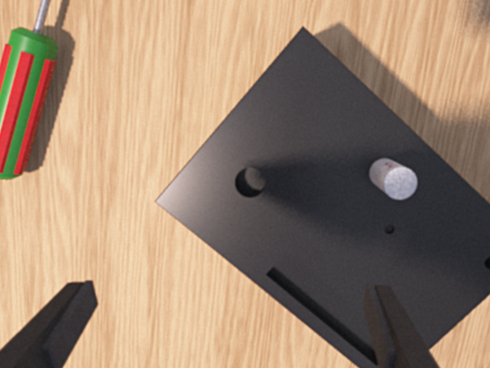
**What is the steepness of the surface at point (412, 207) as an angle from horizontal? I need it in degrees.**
0 deg

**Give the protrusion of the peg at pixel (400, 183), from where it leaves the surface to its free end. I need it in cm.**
2.3 centimeters

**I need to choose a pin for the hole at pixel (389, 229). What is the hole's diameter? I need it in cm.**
0.5 centimeters

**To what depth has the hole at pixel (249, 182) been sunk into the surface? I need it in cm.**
0.9 centimeters

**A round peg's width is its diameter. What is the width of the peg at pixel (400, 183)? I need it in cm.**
1.3 centimeters

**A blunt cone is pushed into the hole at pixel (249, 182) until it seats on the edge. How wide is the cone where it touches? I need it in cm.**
1.4 centimeters

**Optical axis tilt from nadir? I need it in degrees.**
13 deg

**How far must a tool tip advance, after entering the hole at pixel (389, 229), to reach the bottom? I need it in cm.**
0.3 centimeters

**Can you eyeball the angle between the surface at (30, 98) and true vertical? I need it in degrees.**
37 deg

